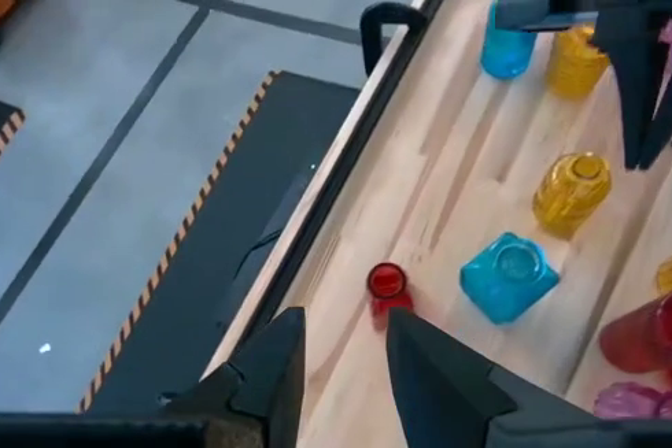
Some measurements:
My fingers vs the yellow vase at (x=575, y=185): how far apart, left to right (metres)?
Right 0.25 metres.
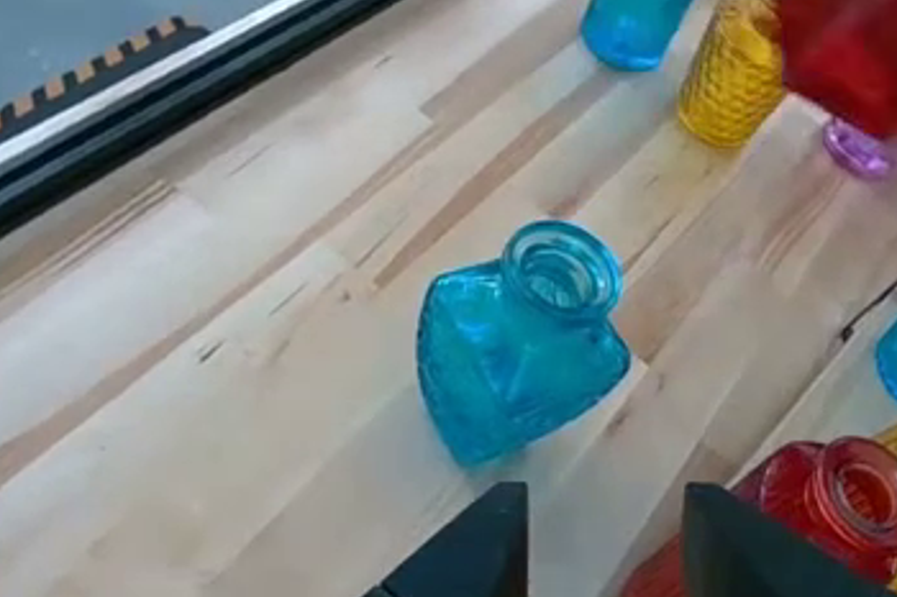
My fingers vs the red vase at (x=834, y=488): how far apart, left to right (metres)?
Right 0.07 metres.
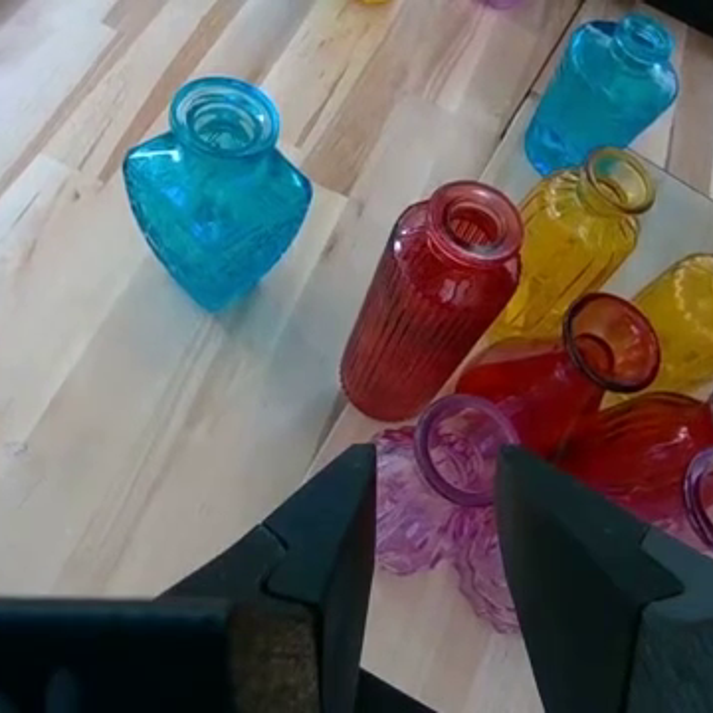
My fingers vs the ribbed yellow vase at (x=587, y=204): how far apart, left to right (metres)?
Right 0.08 metres.
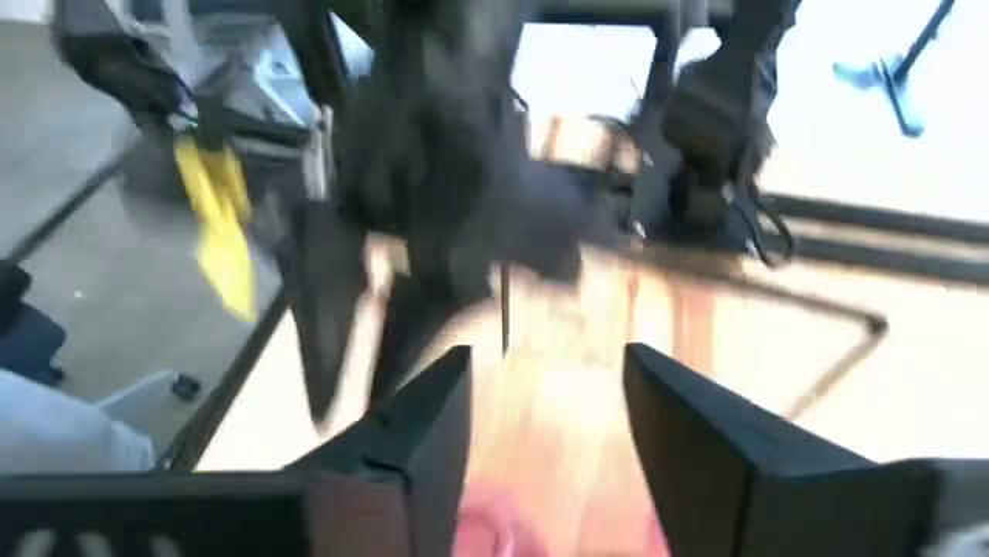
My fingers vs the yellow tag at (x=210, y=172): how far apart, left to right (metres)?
Left 0.09 metres.
